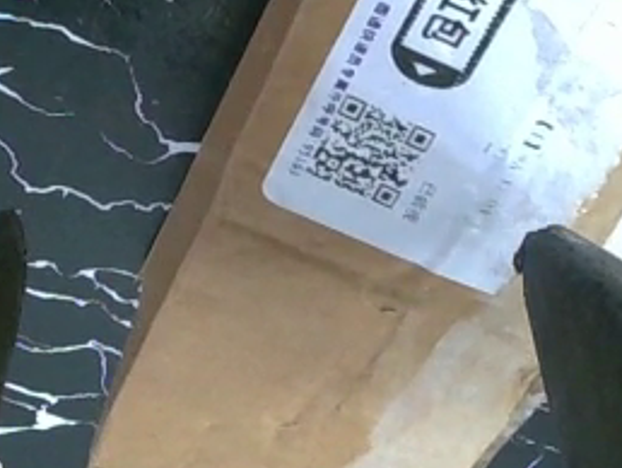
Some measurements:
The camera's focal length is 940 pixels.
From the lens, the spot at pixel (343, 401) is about 7.2 inches away.
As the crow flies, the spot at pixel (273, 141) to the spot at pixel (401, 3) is 1.2 inches.
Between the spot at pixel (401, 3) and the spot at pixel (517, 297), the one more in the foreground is the spot at pixel (401, 3).
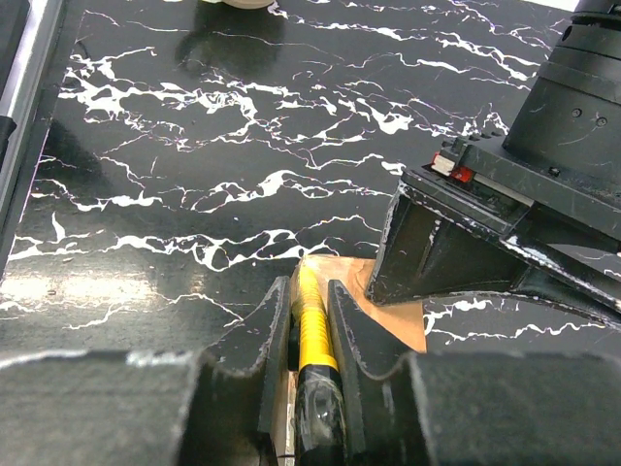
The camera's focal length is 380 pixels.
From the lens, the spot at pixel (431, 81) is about 16.0 inches away.
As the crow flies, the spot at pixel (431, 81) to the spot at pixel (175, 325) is 13.8 inches.
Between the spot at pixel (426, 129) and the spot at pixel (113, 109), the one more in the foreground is the spot at pixel (113, 109).
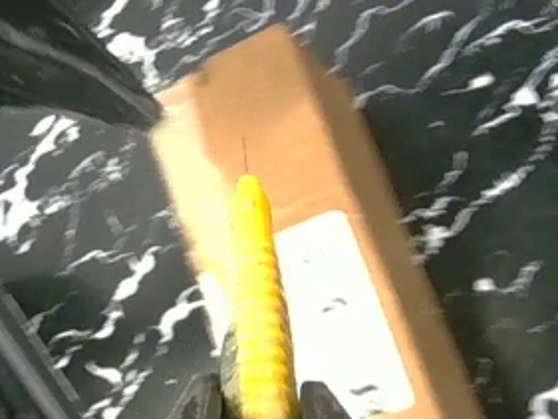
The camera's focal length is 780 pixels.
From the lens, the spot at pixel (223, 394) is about 5.1 inches away.
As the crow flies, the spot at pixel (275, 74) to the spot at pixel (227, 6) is 4.8 inches.
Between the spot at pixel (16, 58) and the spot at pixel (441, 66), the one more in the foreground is the spot at pixel (16, 58).
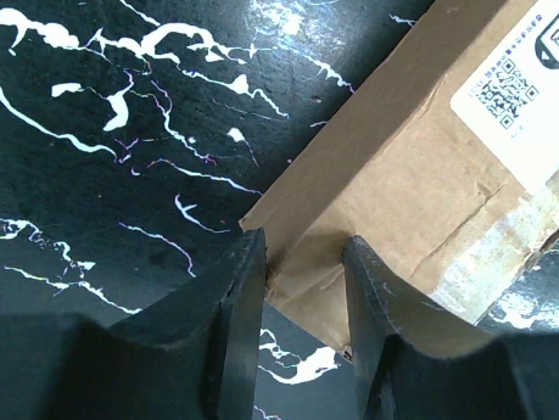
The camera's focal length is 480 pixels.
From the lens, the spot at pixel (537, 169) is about 5.8 inches away.
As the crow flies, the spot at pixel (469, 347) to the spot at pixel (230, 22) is 6.4 inches.
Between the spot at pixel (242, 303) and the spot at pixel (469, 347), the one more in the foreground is the spot at pixel (469, 347).
